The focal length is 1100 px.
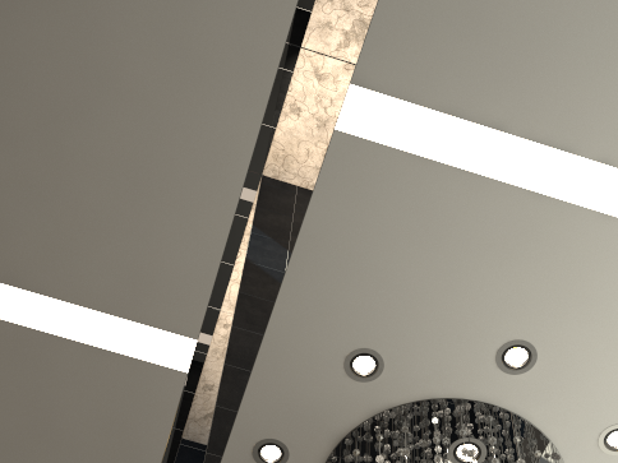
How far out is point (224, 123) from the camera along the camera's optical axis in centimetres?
487

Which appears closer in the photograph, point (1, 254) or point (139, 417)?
point (1, 254)

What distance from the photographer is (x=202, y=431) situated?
219 inches

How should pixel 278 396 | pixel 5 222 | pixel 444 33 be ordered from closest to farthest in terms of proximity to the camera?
pixel 444 33 < pixel 5 222 < pixel 278 396

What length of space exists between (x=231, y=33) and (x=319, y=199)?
786 millimetres

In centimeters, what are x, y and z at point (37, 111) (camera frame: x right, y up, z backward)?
(-116, 50, -488)

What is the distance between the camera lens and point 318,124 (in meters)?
4.86

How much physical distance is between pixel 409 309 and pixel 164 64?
1.54m

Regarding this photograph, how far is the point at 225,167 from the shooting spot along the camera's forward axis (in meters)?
4.95

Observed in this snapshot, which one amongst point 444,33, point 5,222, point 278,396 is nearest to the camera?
point 444,33

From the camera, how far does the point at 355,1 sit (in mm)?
4645

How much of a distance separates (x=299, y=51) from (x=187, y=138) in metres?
0.60

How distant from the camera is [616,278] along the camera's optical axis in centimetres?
510

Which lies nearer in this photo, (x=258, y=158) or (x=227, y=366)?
(x=258, y=158)

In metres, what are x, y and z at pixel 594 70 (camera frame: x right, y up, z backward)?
(1.12, 0.60, -4.72)

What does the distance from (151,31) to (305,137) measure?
760mm

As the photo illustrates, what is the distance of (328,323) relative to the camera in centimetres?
525

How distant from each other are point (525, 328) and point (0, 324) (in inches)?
98.7

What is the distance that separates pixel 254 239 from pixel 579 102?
1.46 meters

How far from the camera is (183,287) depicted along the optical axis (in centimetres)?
521

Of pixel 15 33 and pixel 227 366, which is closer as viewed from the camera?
pixel 15 33

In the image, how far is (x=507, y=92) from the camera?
4.77m

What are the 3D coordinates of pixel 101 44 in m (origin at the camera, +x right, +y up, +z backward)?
(-0.85, 0.74, -4.75)
